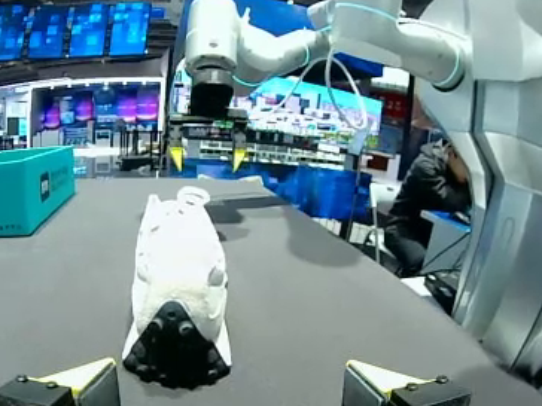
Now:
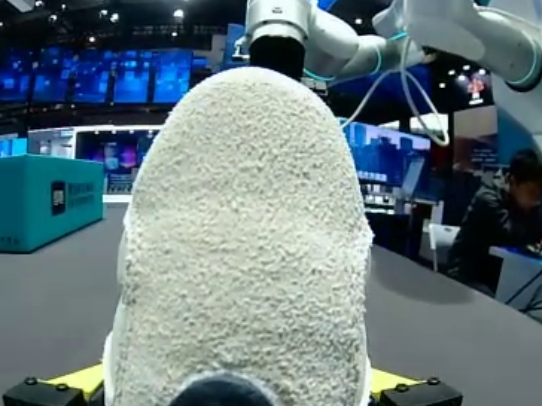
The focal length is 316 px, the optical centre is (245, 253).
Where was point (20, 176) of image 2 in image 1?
[20, 176]
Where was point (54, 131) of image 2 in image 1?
[8, 88]
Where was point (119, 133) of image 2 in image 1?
[75, 86]
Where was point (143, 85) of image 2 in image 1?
[100, 36]
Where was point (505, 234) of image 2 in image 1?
[440, 199]
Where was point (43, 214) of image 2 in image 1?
[36, 203]
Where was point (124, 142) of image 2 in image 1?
[79, 95]
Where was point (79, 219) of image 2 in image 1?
[59, 198]
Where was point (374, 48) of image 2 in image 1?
[302, 46]
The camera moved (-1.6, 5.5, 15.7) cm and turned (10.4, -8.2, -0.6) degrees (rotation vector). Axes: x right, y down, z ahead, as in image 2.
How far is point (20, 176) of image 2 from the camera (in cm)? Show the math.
Match in image 1: (20, 176)
Lens distortion: too large to triangulate
Estimated depth: about 33.9 cm
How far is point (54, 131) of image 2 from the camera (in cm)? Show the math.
Match in image 1: (8, 88)
Lens distortion: too large to triangulate
Estimated depth: about 445.7 cm
